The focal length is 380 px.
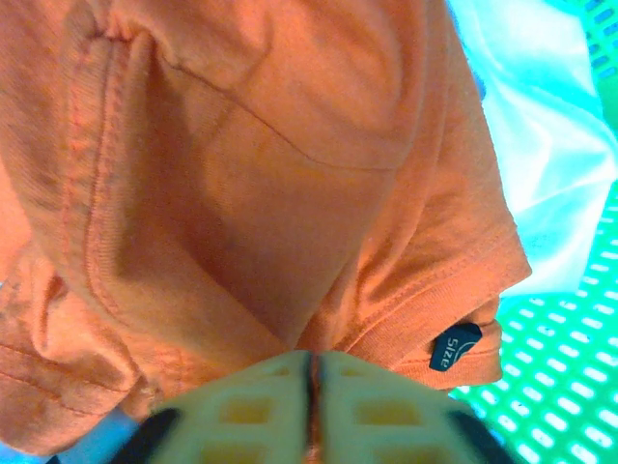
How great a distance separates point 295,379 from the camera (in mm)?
74

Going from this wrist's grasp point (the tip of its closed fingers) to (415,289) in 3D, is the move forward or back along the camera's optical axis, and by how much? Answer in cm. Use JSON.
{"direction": "forward", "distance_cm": 2.8}

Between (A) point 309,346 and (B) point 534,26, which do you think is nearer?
(A) point 309,346

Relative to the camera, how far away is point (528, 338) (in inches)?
6.12

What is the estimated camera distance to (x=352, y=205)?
0.328ft

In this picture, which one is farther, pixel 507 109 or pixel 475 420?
pixel 507 109

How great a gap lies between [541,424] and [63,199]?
0.532 ft

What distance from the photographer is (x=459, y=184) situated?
115mm

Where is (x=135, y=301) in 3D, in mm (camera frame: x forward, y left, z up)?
(85, 39, -16)

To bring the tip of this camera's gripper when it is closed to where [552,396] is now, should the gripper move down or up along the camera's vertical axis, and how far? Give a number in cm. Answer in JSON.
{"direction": "down", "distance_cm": 2.6}

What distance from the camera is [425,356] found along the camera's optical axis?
0.423 feet

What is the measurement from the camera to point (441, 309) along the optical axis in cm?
12.2

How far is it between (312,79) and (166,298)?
0.195 feet

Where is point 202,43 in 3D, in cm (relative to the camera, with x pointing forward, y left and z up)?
(7.5, 2.2, 3.8)

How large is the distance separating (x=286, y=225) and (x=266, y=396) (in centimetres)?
4.2

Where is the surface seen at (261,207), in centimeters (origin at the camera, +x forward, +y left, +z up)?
(9.4, 1.2, 0.6)

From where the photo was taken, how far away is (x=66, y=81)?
73 millimetres

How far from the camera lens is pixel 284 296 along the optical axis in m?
0.100

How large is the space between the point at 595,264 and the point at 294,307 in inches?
5.32

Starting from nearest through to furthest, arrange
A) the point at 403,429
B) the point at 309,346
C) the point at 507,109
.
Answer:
the point at 403,429
the point at 309,346
the point at 507,109

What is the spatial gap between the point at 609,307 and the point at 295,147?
139 millimetres

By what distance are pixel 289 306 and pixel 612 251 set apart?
142 mm

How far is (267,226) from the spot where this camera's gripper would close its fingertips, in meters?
0.037

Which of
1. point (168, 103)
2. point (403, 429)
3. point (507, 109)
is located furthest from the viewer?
point (507, 109)

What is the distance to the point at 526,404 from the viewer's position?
0.457 feet

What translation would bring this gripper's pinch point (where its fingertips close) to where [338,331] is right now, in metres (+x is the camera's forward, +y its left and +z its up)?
(0.027, -0.008, 0.002)
